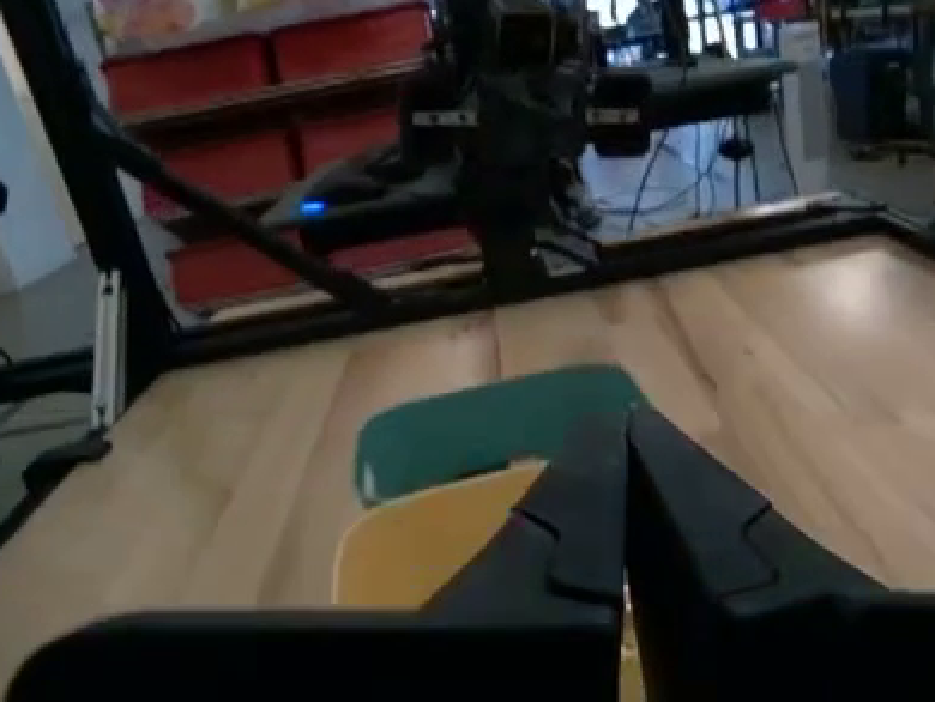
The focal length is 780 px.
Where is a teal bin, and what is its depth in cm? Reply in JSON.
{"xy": [454, 437], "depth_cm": 45.6}
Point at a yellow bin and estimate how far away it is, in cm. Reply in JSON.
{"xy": [415, 537], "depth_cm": 35.4}
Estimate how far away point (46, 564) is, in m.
0.470
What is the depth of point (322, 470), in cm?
52.1
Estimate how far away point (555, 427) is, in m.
0.461
